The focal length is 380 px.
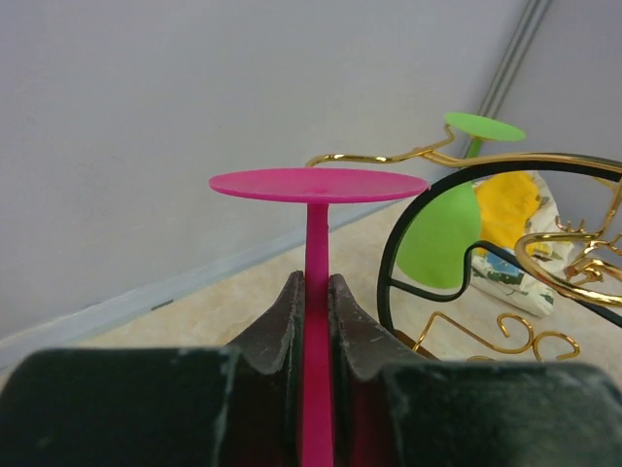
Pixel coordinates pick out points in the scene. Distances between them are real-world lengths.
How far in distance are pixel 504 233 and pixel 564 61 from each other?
0.405m

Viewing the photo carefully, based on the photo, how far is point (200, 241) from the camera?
1.534ft

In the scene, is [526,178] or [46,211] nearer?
[46,211]

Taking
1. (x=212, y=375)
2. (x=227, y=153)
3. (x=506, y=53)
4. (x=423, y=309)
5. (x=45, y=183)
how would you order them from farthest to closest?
(x=506, y=53) > (x=423, y=309) > (x=227, y=153) > (x=45, y=183) > (x=212, y=375)

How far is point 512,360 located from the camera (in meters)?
0.034

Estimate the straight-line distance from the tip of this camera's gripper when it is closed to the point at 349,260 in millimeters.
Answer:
416

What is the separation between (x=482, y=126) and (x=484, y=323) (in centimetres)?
28.1

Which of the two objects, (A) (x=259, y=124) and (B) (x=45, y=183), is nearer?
(B) (x=45, y=183)

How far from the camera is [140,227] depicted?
1.303 ft

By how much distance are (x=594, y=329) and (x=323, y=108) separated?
0.496 meters

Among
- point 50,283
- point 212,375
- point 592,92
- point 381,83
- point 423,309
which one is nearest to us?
point 212,375

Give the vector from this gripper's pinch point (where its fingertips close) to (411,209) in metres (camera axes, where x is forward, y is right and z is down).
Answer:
(0.164, 0.078, -0.039)

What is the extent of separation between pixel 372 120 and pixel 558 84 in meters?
0.434

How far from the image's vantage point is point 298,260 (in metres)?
0.538

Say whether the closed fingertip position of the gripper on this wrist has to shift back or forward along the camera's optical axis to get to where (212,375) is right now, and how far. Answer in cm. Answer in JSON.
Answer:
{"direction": "back", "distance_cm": 11.2}

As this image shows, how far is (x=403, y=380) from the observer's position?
0.038 metres

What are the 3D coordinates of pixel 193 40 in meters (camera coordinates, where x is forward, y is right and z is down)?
(0.329, -0.107, -0.169)

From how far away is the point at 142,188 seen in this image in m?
0.374

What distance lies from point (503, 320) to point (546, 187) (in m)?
0.372

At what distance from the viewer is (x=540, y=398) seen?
0.103ft

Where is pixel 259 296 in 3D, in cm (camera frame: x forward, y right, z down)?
(47.1, -6.9, 7.7)

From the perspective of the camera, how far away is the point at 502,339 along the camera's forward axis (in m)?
0.492

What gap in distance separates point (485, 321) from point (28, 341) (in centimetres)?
52.9

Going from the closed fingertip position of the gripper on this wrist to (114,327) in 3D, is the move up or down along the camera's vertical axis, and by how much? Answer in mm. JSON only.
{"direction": "down", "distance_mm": 79}

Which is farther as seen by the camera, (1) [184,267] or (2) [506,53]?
(2) [506,53]

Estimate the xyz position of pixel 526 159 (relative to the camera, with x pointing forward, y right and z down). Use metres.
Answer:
(0.243, 0.135, -0.048)

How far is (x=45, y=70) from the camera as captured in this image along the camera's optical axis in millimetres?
268
